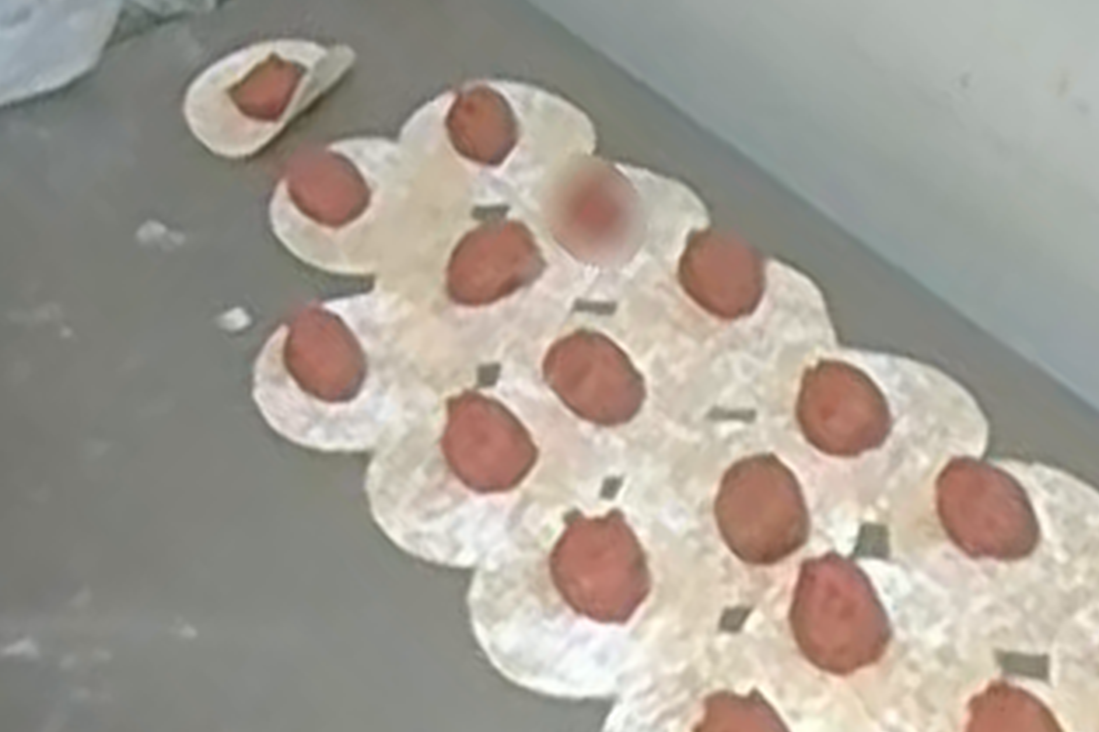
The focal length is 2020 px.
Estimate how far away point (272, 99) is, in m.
0.917
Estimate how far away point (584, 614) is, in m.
0.697
